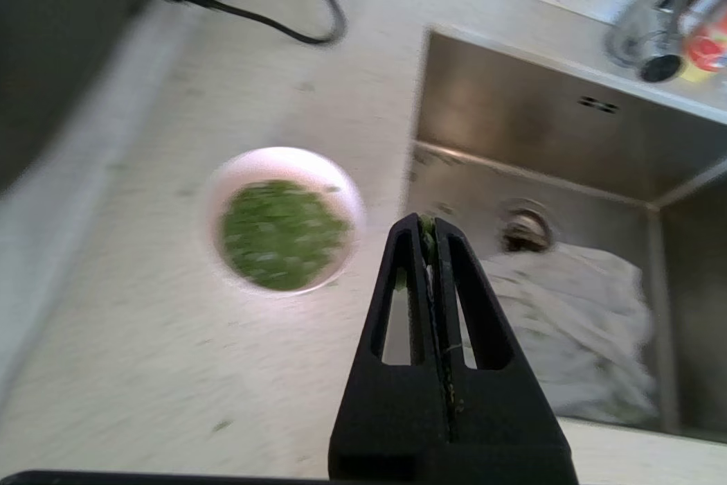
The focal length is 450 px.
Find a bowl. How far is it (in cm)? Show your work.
Position in the image: (273, 163)
Edges: (205, 221), (364, 221)
Size in the image = 364 − 205 = 159 px
Actual size ≈ 13.2 cm
Distance = focal length × actual size ÷ size in the image = 450 × 13.2 ÷ 159 = 37.4 cm
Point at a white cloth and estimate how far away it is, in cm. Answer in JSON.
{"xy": [568, 292], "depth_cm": 68.3}
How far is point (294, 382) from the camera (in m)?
0.37
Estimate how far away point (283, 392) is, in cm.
36.2
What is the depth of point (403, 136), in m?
0.48
